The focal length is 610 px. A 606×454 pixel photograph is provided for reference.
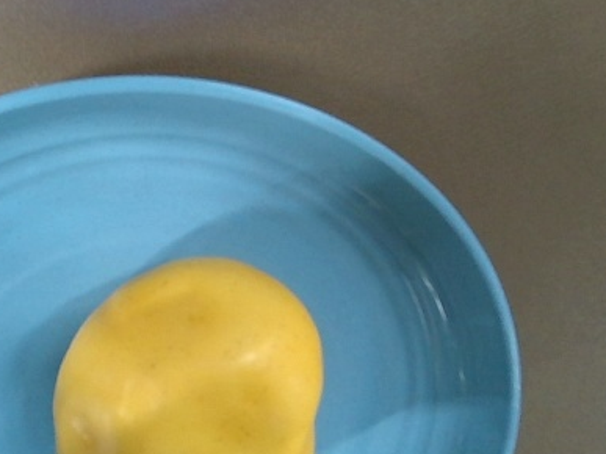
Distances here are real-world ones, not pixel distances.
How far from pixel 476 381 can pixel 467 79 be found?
0.082 m

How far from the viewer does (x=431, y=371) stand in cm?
17.6

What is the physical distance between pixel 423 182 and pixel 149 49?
7.2 cm

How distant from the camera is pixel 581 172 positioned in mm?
182

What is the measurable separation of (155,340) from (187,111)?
0.167 feet

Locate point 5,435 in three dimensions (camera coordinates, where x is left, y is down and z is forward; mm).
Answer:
(80, 57, 152)

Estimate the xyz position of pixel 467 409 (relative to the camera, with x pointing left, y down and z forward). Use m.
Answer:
(-0.047, 0.053, 0.177)

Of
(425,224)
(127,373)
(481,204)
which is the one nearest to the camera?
(127,373)

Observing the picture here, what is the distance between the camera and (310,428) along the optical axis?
130 millimetres

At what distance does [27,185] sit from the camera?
13.4 centimetres

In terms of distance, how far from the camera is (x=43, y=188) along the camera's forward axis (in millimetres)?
136

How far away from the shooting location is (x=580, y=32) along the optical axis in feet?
0.556

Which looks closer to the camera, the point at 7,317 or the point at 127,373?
the point at 127,373

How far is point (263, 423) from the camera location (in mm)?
120

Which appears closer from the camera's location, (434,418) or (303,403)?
(303,403)

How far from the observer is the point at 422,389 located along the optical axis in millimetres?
178

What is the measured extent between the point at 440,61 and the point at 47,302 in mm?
117

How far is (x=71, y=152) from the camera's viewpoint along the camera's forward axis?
134mm

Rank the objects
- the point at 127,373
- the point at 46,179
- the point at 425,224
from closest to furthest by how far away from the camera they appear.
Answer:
1. the point at 127,373
2. the point at 46,179
3. the point at 425,224

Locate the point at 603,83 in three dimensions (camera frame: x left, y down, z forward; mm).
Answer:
(-80, -38, 176)

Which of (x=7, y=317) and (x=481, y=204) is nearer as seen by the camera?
(x=7, y=317)

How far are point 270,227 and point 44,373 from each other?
0.071 metres

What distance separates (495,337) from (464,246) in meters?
0.028
